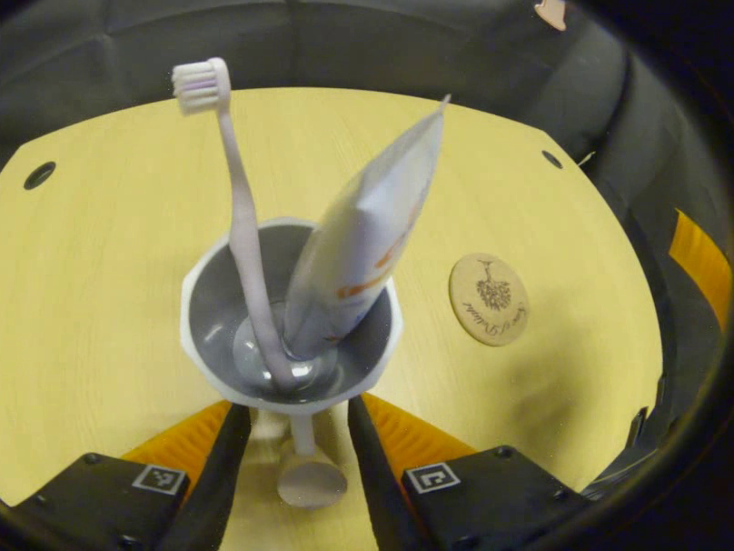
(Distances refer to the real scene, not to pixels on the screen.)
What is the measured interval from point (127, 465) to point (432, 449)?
0.358ft

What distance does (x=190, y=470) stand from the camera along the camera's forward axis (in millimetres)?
64

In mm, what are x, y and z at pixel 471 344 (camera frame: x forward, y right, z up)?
(233, 92, -65)

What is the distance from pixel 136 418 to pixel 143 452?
0.352 feet

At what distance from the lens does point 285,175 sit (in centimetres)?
27.0

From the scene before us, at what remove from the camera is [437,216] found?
290 millimetres

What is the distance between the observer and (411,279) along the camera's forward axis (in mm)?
246

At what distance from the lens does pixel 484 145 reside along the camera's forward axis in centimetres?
40.3

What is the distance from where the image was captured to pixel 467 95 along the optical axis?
0.532m

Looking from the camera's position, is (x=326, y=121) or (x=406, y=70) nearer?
(x=326, y=121)

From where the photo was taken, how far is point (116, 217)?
19.2 cm

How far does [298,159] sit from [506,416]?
354 millimetres

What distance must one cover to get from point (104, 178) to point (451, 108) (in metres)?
0.567

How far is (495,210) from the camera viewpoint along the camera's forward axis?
324mm

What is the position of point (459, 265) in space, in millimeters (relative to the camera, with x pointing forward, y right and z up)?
(266, 88, 11)

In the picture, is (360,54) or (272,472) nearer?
(272,472)

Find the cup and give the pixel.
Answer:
[302,370]
